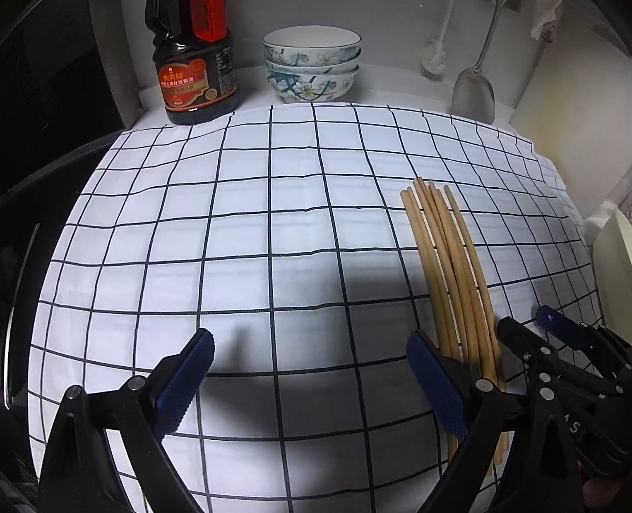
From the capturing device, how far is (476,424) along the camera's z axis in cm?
4.7

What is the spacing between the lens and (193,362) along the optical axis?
8.4 cm

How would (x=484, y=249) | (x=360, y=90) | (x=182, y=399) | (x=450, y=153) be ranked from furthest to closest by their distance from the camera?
(x=360, y=90), (x=450, y=153), (x=484, y=249), (x=182, y=399)

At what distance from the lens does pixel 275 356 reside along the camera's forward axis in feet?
0.445

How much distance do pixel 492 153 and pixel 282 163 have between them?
29.0 cm

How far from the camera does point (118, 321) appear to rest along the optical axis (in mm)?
132

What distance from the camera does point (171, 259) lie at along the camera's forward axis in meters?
0.162

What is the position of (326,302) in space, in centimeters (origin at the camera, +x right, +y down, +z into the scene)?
(0.6, 2.9, 15.6)

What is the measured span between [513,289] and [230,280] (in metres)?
0.229

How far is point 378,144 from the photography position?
244 millimetres

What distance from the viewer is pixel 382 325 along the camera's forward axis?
15.0 centimetres

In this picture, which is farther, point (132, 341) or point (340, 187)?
point (340, 187)

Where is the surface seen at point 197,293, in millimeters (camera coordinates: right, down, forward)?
(-77, 24, 151)

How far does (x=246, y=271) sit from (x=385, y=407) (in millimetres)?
122

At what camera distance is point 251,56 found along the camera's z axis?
27.5 centimetres

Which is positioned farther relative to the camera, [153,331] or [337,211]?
[337,211]

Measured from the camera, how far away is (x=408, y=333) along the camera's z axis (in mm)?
149

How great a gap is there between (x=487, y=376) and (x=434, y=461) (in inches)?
2.66

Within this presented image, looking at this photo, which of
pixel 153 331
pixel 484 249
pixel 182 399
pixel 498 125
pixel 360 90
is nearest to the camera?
pixel 182 399

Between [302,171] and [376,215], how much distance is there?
0.076 metres

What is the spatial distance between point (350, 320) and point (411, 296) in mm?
47

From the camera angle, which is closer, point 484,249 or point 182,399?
point 182,399

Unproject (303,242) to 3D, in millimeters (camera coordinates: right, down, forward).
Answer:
(-9, -10, 178)
